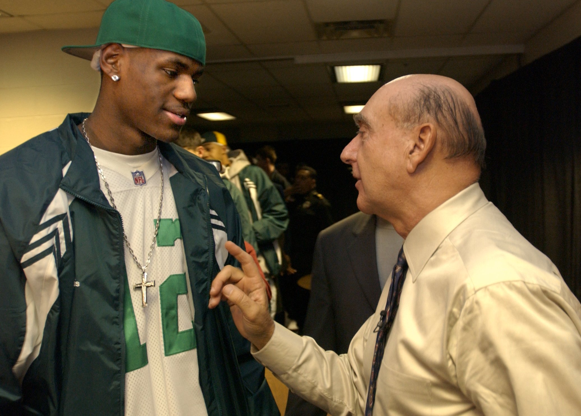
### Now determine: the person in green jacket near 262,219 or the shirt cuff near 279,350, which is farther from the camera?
the person in green jacket

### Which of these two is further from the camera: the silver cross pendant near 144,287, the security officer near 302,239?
the security officer

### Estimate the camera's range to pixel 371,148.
1.25 m

